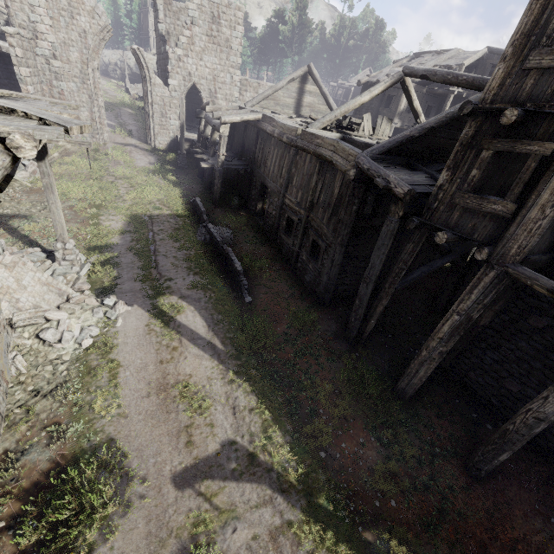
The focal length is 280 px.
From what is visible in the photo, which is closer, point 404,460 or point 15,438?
point 15,438

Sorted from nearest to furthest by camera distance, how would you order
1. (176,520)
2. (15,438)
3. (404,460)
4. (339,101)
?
(176,520), (15,438), (404,460), (339,101)

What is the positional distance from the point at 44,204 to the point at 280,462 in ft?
52.9

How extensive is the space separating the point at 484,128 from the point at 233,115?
12.7m

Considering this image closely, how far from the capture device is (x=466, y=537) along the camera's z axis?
6094mm

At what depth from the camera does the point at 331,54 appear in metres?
67.0

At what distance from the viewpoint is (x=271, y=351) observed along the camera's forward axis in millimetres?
9344

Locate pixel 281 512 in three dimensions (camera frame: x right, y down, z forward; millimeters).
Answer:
(99, 4898, 5773)

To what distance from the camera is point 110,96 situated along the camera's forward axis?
36.4 m

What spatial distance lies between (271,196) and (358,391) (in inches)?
434

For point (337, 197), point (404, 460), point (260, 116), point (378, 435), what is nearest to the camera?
point (404, 460)

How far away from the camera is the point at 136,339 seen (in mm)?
8484

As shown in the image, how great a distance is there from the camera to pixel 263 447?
6695mm

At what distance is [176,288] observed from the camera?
35.3 feet

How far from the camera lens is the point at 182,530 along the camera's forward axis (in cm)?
528

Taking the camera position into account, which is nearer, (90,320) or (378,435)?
(378,435)

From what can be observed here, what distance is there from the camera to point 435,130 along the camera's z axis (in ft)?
32.3

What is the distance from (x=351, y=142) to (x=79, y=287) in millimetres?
12656

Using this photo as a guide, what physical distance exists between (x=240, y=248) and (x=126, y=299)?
6.13 m

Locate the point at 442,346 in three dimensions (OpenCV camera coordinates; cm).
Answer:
(450, 189, 752)

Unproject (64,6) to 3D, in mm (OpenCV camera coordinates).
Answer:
(-13833, -17609, 18031)

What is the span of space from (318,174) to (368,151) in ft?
7.92

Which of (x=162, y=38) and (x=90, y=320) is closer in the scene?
(x=90, y=320)
